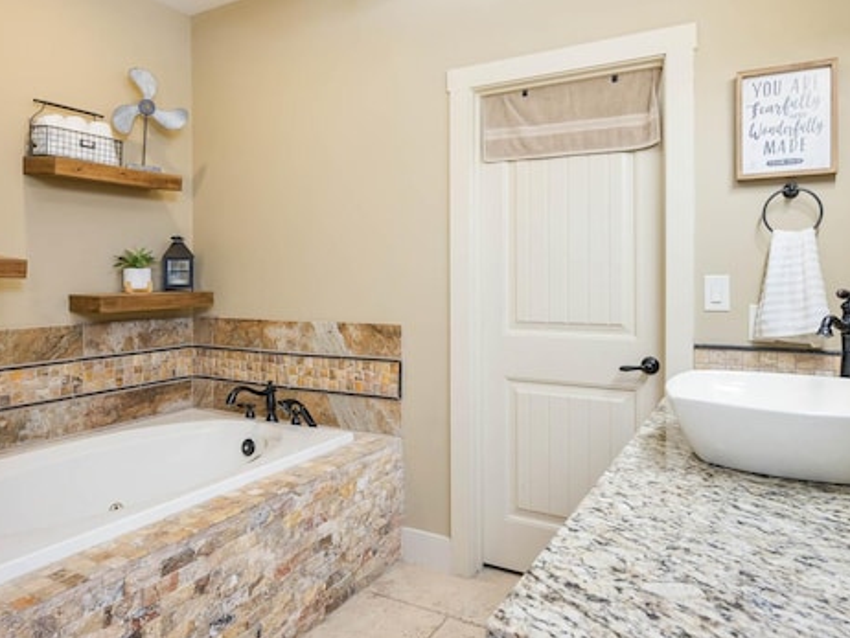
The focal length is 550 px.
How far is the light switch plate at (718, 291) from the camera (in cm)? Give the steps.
Opposite edges: (717, 274), (717, 312)
Actual size ≈ 13.0 cm
Apparent size = 312 - 274 = 38 px
Distance = focal length · actual size / apparent size = 550 · 13.0 / 38 = 188.2 cm
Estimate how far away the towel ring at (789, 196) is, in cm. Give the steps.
Opposite edges: (760, 211), (825, 211)
Actual size ≈ 20.9 cm
Apparent size = 825 - 760 = 65 px
Distance = focal length · actual size / apparent size = 550 · 20.9 / 65 = 176.8 cm
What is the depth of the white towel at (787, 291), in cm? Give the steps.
Opposite edges: (792, 230), (792, 341)
Actual size ≈ 35.4 cm
Apparent size = 341 - 230 = 111 px
Distance = focal length · actual size / apparent size = 550 · 35.4 / 111 = 175.4 cm
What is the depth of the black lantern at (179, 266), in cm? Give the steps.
Opposite edges: (177, 235), (177, 290)
Actual size ≈ 29.6 cm
Apparent size = 290 - 235 = 55 px
Distance = focal length · actual size / apparent size = 550 · 29.6 / 55 = 296.0 cm
